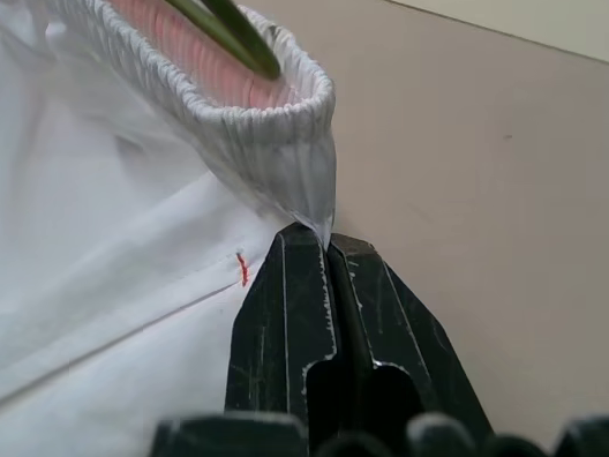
1. At what distance from the camera does the spot at pixel 325,275 appear?
72 mm or so.
2. Where along the depth axis is the spot at pixel 576,406, counting from the camera?
Close to 157 mm.
3. Which has the larger depth value, the spot at pixel 14,317 or the spot at pixel 261,145?
The spot at pixel 14,317 is the farther one.
4. What depth does the camera see the spot at pixel 55,137 at?
Its depth is about 218 mm.
5. How far does the spot at pixel 99,241 lie from the point of view of this shot?
Maybe 183 mm.
